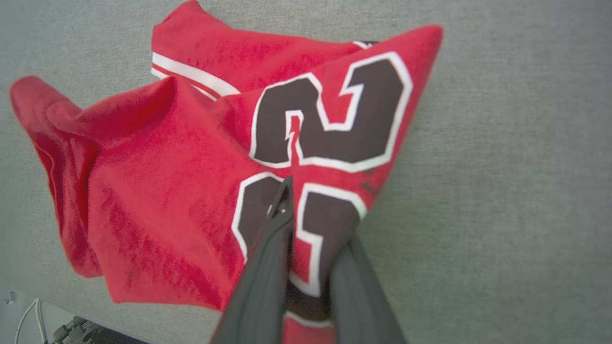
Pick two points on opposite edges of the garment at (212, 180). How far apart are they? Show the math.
Real size ≈ 18.5 cm
Edges: (200, 305), (229, 27)
Size in pixels = √((229 - 200)² + (305 - 27)²) = 280 px
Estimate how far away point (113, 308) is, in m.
0.176
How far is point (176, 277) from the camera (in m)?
0.146
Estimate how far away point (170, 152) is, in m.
0.156
